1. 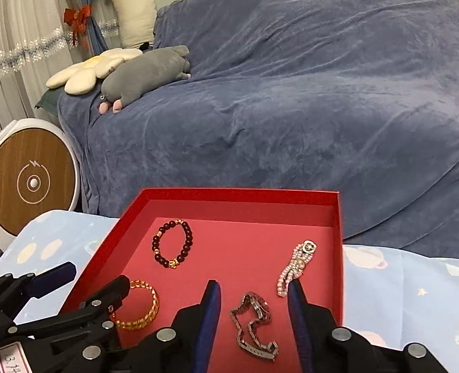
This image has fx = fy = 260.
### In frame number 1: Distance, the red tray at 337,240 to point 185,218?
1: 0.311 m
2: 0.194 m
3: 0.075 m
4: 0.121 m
2

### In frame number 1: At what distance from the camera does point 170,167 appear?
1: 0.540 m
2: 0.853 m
2

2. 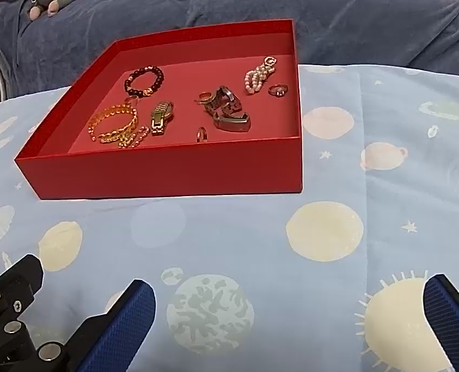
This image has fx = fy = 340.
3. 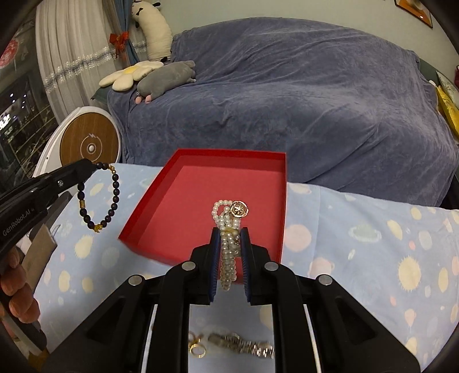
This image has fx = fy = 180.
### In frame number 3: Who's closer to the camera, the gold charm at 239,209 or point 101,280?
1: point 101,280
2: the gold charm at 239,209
2

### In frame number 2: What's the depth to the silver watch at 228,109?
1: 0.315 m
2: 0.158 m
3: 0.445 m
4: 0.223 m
1

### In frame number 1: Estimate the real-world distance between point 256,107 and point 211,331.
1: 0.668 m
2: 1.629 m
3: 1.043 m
1

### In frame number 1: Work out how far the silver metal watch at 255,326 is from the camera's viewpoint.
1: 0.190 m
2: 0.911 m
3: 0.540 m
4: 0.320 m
1

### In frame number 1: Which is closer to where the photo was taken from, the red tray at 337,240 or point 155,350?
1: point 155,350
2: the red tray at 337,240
1

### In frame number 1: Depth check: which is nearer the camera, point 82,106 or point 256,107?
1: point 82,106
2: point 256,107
2

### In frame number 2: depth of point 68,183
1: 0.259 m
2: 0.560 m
1

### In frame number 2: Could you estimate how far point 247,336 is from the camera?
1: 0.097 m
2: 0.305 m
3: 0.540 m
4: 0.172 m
4

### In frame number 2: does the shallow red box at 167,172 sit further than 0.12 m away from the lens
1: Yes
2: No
1

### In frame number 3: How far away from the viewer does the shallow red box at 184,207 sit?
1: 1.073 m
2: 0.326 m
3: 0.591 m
2

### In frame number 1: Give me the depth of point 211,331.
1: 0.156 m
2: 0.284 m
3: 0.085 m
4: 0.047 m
3

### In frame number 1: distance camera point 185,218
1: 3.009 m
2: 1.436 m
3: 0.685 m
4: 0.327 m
4

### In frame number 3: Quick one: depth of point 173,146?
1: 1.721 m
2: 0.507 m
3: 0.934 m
3

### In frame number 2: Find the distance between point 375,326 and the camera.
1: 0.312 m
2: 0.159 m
2

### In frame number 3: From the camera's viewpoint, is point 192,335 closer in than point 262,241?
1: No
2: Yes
2

